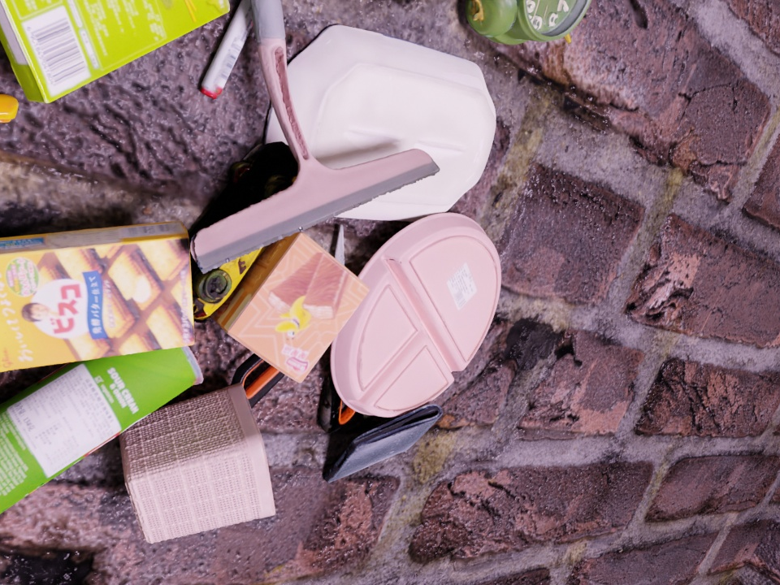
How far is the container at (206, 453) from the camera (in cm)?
62.6
